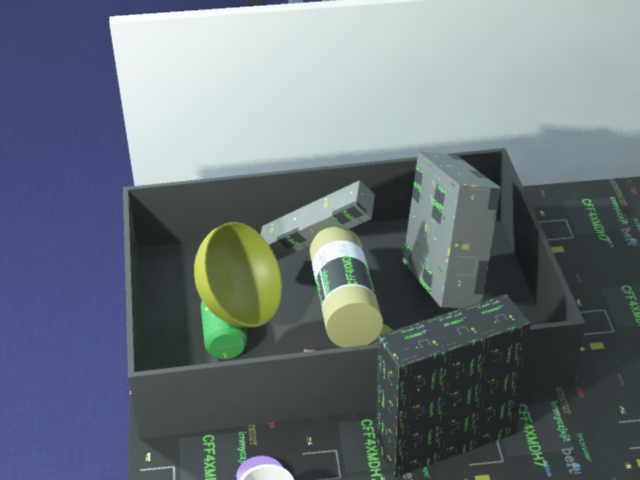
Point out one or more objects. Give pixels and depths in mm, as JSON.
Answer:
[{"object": "box", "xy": [450, 383], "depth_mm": 1438}]

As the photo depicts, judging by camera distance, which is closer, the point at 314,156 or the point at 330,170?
the point at 330,170

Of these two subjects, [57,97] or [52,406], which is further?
[57,97]

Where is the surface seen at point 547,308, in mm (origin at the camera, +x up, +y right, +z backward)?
(-99, 327, -1690)

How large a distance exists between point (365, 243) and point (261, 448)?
0.437 metres

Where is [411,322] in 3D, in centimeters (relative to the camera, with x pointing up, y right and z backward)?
(-12.1, 13.4, -172.5)

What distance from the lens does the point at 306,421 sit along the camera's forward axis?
1.588 m

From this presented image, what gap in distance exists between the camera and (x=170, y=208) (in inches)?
71.84

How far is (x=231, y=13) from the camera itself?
1.963m

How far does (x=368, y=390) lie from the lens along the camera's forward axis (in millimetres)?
1574

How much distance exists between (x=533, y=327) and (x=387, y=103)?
689 millimetres

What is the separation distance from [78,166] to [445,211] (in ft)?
6.957

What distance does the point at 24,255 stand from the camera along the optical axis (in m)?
3.220

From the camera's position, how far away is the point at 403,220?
1905 mm

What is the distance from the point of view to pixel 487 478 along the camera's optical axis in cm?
150.9

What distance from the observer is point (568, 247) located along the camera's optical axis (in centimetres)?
185.0

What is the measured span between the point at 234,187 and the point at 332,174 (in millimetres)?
154

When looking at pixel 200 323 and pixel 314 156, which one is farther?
pixel 314 156
